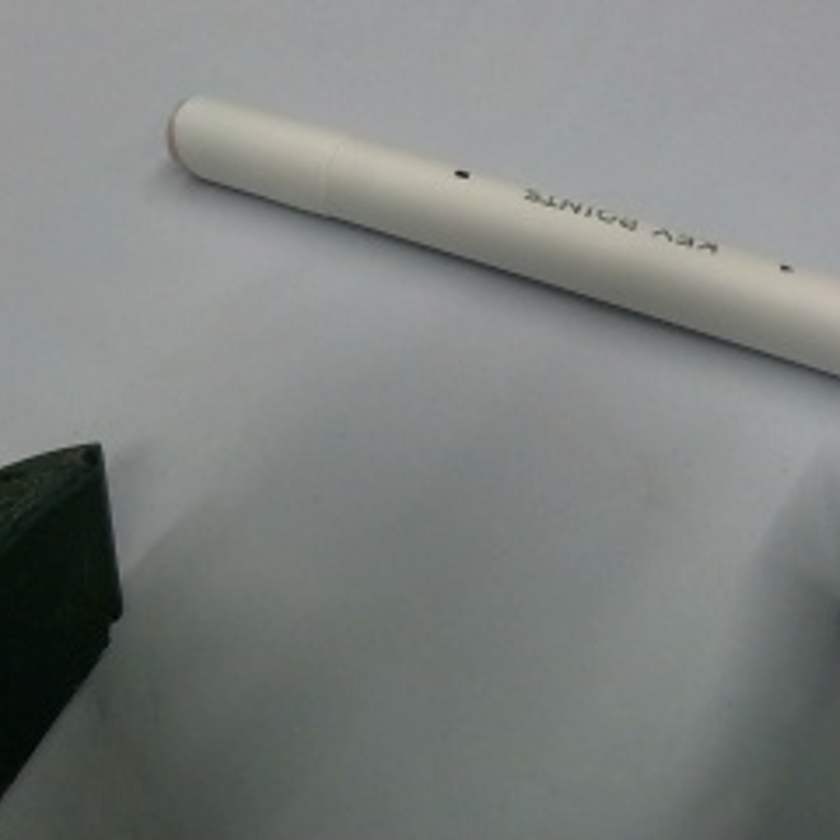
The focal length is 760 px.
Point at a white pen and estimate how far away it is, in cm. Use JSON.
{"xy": [652, 274], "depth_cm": 11.0}
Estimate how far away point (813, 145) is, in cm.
13.4
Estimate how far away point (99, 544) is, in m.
0.081
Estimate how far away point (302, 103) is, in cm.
13.9
